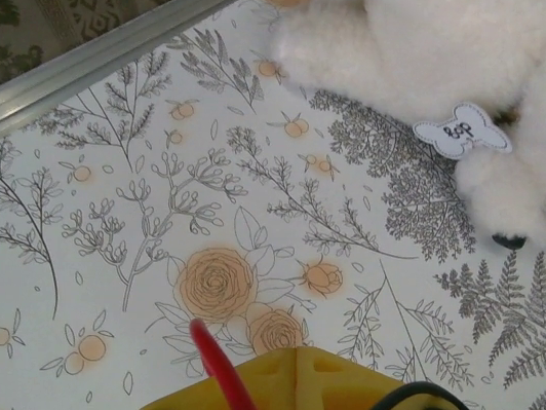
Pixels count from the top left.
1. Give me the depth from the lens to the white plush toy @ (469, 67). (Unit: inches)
6.9 inches
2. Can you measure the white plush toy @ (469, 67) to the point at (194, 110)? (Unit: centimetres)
15.2 centimetres
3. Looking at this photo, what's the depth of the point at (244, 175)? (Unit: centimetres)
23.2 centimetres
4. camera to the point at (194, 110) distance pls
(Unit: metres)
0.247 metres
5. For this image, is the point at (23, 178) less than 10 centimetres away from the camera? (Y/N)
N
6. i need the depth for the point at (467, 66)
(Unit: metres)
0.174 metres
